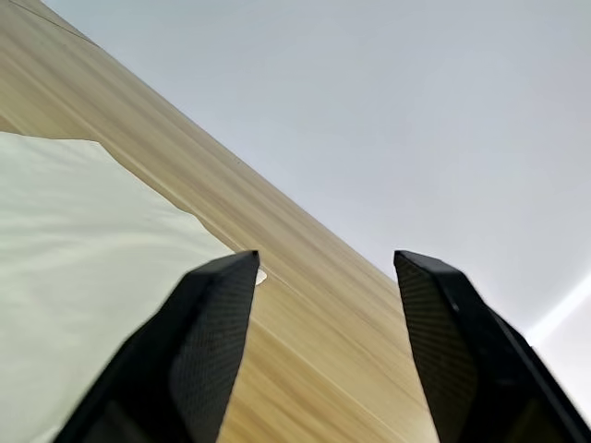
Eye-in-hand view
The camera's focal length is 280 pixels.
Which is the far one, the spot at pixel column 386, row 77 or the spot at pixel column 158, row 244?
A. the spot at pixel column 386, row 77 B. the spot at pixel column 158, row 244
A
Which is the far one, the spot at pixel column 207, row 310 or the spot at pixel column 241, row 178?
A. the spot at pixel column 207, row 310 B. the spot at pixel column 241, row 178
B
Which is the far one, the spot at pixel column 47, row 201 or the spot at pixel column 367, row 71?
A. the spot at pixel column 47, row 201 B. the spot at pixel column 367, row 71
B
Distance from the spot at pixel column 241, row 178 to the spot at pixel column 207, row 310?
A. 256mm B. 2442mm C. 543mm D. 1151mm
C
